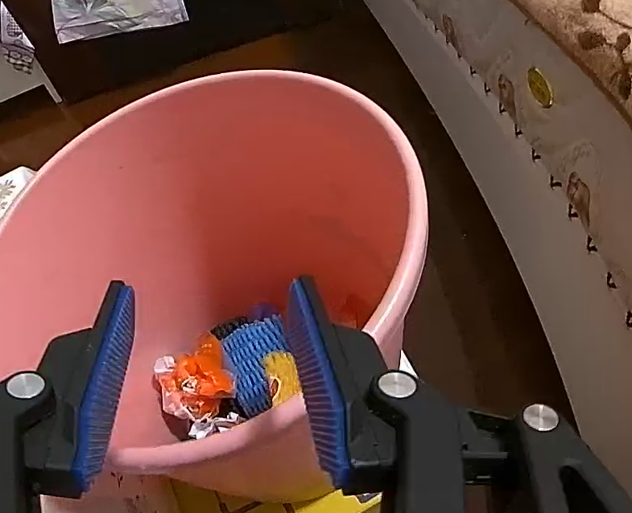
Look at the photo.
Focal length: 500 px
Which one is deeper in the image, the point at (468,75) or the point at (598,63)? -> The point at (468,75)
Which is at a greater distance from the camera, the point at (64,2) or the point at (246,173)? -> The point at (64,2)
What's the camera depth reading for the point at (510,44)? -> 429 mm
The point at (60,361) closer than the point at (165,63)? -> Yes
